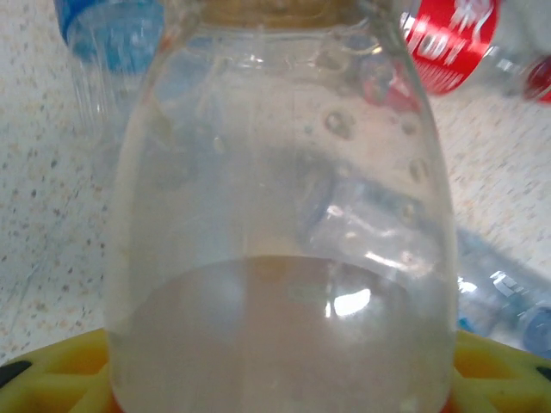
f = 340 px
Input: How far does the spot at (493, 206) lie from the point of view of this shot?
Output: ~9.2 inches
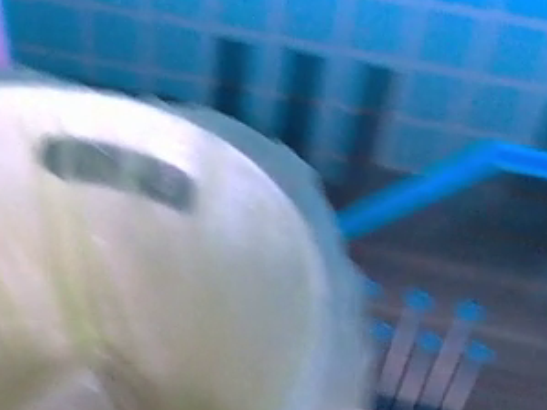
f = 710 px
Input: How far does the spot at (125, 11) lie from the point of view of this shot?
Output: ~16.5 inches
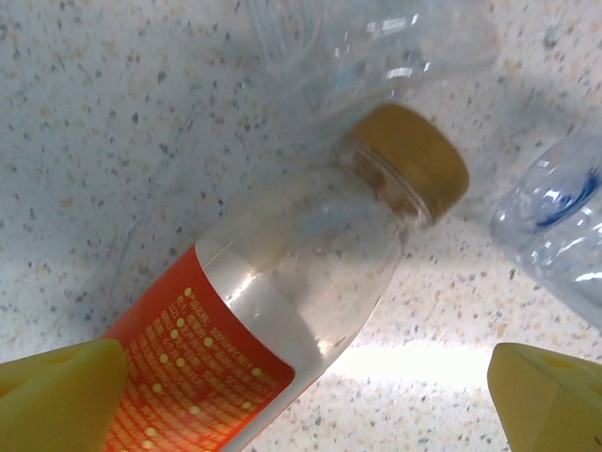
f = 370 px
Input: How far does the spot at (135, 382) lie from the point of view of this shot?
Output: ~3.6 inches
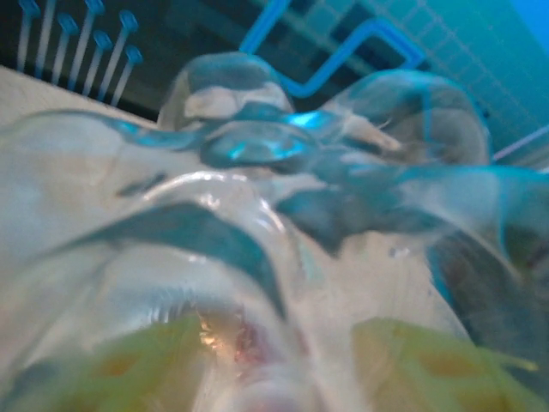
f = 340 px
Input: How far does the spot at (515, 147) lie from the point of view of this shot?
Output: ~27.1 inches
